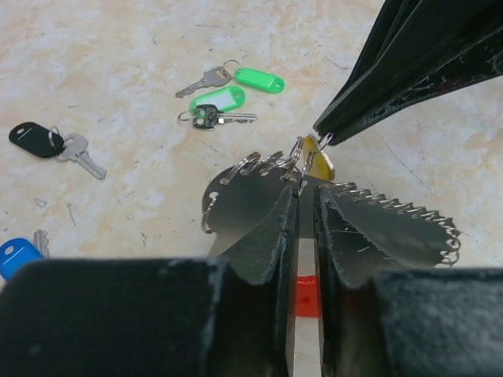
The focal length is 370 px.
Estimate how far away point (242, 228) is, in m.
0.18
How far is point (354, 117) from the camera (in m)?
0.15
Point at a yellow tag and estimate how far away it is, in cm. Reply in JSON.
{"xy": [322, 169], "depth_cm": 17.4}
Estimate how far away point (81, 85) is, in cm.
32.7
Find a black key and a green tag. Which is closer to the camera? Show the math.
Black key: pixel (35, 138), depth ~ 28.5 cm
Green tag: pixel (249, 76), depth ~ 34.2 cm
Depths: 28.5 < 34.2
Closer to the camera: black key
